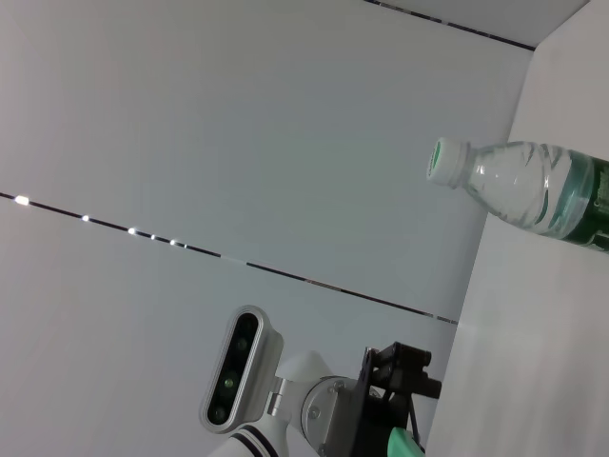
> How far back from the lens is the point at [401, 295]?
roughly 828 millimetres
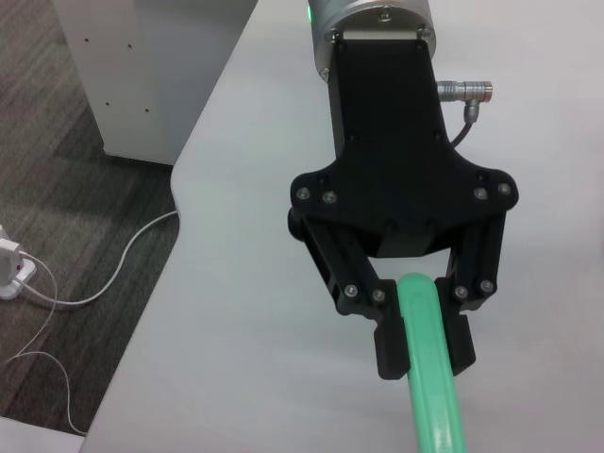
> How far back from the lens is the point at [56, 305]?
roughly 1224 millimetres
